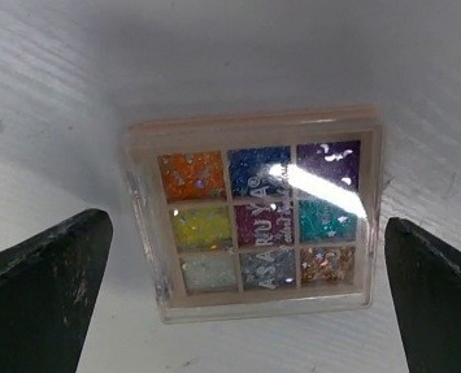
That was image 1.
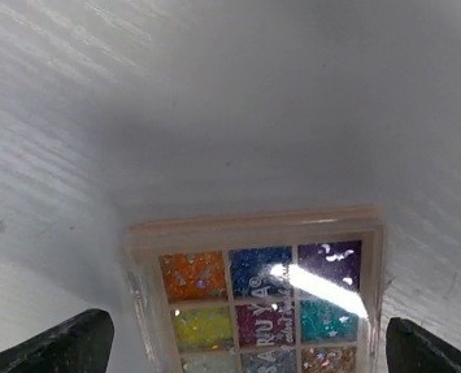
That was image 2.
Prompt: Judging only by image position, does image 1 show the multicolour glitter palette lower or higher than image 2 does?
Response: Higher.

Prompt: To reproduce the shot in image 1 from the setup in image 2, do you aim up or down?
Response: Down.

